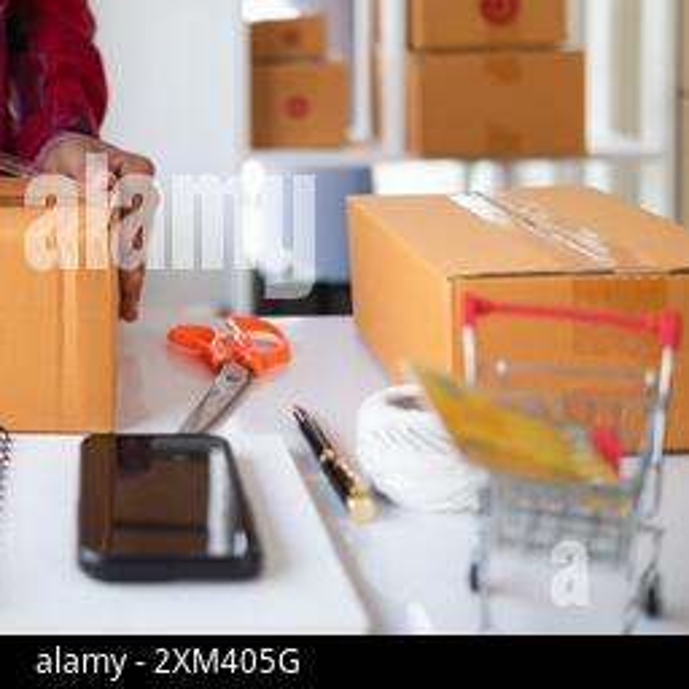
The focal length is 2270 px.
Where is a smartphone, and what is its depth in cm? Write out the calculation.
Location: (165, 510)
Edge pixels: (82, 488), (257, 536)
Apparent size = sqrt((257 - 82)**2 + (536 - 488)**2) = 181 px
Physical size ~ 7.5 cm
Distance from the camera = focal length * physical size / apparent size = 2270 * 7.5 / 181 = 94.1 cm
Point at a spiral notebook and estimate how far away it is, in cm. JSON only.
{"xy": [65, 598], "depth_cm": 89.3}
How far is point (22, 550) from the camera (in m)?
0.930
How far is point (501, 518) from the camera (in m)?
0.889
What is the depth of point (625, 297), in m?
1.063
